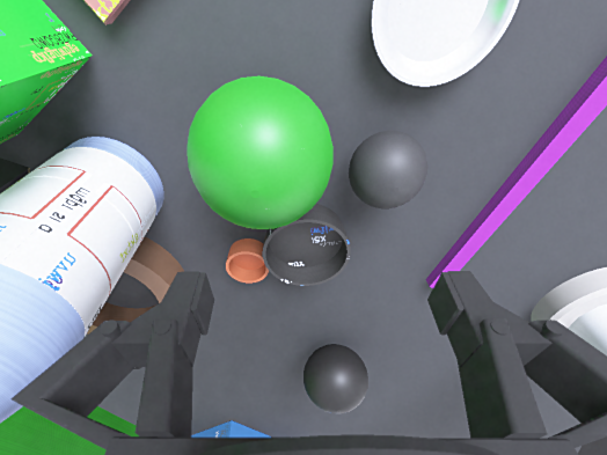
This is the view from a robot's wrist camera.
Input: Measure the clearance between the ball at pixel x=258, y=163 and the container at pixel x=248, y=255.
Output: 4 cm.
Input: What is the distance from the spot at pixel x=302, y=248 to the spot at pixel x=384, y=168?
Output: 9 cm.
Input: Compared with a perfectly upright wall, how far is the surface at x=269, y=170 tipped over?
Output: 69 degrees.
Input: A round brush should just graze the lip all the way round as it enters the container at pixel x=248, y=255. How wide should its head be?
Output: 3 cm.
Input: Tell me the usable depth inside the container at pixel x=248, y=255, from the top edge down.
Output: 1 cm.
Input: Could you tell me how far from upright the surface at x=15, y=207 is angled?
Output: 0 degrees.
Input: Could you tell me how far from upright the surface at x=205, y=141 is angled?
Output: 41 degrees.
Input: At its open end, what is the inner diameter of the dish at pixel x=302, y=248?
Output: 5 cm.
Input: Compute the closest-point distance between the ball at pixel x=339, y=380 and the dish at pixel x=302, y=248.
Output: 9 cm.
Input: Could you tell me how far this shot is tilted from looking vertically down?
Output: 36 degrees.
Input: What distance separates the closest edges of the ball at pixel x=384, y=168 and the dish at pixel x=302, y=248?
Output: 2 cm.
